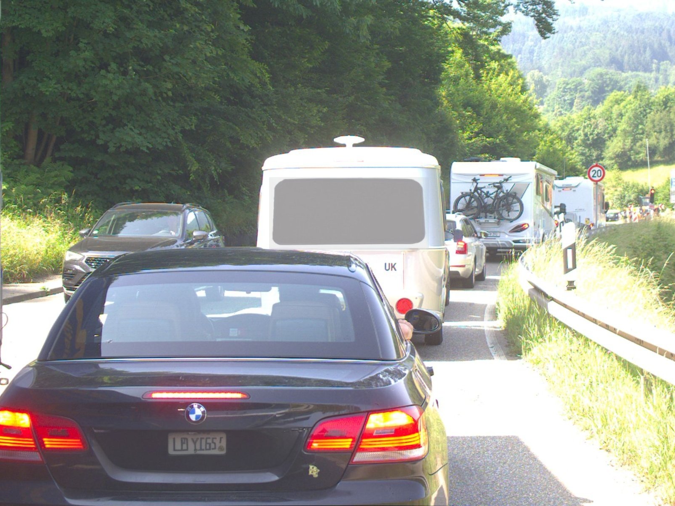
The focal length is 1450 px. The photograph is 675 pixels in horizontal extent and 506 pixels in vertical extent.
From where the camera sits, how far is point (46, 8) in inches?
1277

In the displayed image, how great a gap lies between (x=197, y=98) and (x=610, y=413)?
3110 centimetres

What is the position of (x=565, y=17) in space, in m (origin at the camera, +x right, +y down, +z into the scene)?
(11.04, -11.34, 69.99)

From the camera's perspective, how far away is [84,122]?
36092mm

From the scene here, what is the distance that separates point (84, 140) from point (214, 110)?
13.0 feet

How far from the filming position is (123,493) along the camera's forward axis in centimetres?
473

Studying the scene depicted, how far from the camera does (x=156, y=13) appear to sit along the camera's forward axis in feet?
114

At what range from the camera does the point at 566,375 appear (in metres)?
12.4

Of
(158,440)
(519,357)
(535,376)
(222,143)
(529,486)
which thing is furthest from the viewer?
(222,143)

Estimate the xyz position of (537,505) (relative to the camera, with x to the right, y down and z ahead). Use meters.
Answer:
(1.05, 1.32, 7.61)

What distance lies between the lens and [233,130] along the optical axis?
39.3 metres

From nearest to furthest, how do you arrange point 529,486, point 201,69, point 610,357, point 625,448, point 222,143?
point 529,486 → point 625,448 → point 610,357 → point 201,69 → point 222,143

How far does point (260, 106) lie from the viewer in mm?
41861

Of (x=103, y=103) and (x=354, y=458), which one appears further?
(x=103, y=103)

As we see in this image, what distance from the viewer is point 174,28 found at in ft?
116

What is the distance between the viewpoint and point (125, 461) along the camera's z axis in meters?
4.61

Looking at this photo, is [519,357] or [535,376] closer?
[535,376]

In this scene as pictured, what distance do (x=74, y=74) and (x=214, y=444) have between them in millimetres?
29635

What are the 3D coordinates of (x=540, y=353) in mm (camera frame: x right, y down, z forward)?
(2081, 1022, 14836)

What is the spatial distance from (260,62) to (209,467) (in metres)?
32.8

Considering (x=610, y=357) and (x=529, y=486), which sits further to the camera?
(x=610, y=357)

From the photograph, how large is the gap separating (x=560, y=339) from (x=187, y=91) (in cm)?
2350

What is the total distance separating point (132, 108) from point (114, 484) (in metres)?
30.9
